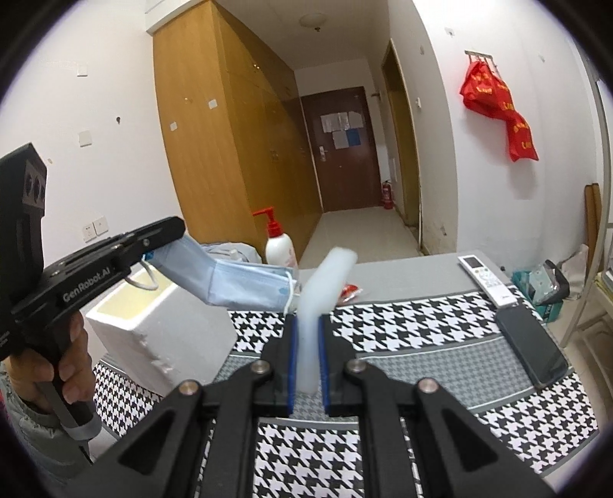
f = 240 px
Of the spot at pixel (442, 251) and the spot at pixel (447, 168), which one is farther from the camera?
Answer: the spot at pixel (442, 251)
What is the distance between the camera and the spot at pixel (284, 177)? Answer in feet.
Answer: 7.3 feet
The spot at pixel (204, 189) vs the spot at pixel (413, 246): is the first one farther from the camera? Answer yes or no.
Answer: no
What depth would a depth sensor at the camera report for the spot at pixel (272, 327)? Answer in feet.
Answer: 1.4 feet
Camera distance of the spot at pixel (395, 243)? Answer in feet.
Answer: 7.8 feet
